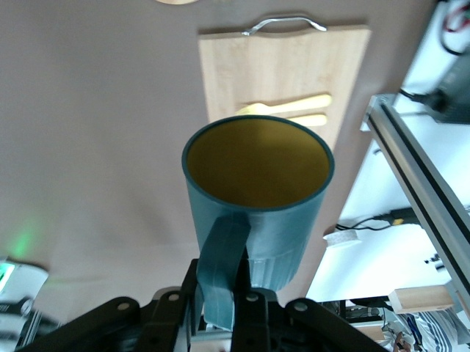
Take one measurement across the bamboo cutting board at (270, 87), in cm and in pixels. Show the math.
Physical size: about 23.8 cm
Edge pixels: (204, 87), (352, 87)
Apparent size = 352 - 204 = 148 px
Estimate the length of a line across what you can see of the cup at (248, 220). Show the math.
Physical size: about 6.7 cm
Edge pixels: (196, 228), (318, 211)
Apparent size = sqrt((318 - 196)^2 + (228 - 211)^2) = 123 px
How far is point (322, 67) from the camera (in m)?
0.427
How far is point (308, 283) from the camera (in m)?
1.215
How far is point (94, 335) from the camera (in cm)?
9.5
